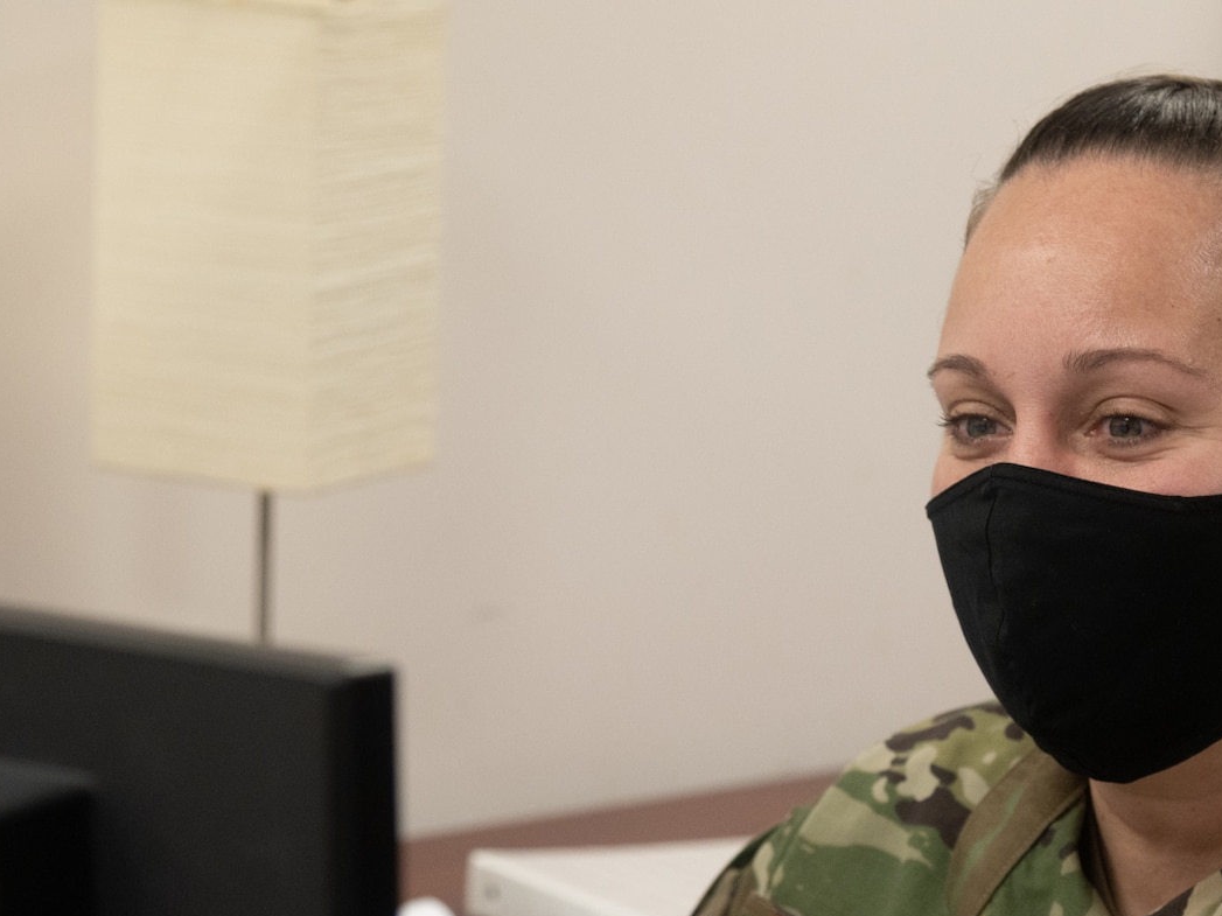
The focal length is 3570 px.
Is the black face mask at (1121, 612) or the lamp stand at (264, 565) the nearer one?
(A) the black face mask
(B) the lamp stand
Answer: (A) the black face mask
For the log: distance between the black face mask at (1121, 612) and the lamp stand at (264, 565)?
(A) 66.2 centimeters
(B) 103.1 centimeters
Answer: (A) 66.2 centimeters
